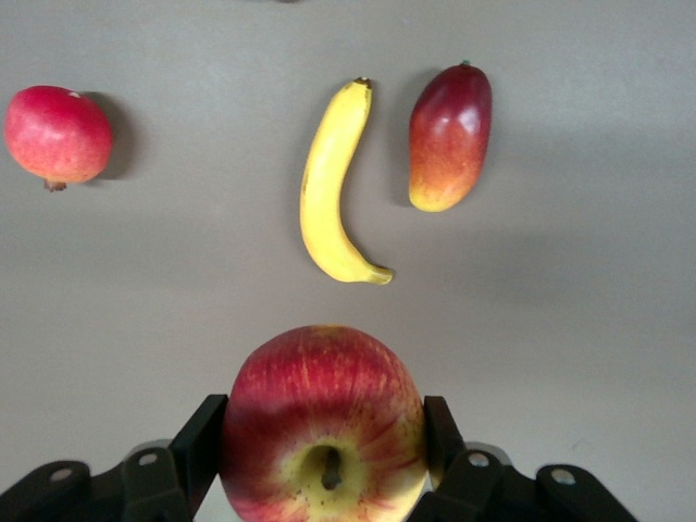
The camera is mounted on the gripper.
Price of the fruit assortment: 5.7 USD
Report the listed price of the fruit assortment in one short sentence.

The fruit assortment is listed at 5.7 USD.

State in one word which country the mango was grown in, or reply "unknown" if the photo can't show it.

Unknown

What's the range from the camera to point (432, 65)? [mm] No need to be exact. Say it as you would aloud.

three hundred sixty-seven millimetres

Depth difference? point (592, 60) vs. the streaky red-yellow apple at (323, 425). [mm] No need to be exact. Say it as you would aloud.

two hundred thirty-two millimetres

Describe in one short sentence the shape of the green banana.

The banana is yellow, not green, and it has a curved shape.

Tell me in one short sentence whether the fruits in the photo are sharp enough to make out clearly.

Yes, the fruits are clear enough to make out easily.

